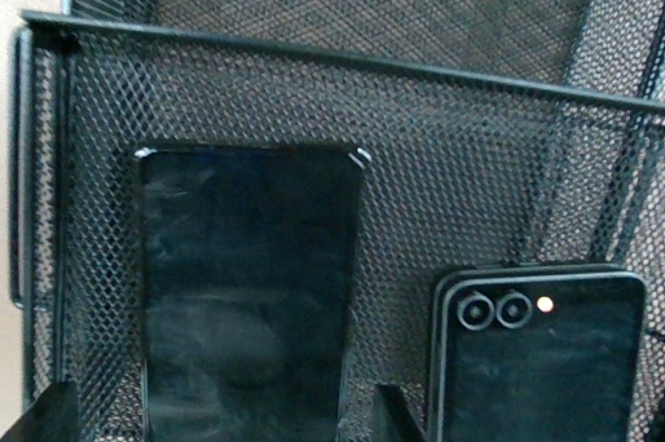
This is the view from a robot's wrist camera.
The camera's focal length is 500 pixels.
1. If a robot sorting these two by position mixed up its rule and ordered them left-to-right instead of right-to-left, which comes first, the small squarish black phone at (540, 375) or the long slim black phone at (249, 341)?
the long slim black phone
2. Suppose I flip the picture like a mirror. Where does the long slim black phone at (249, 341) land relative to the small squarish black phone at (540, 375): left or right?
right
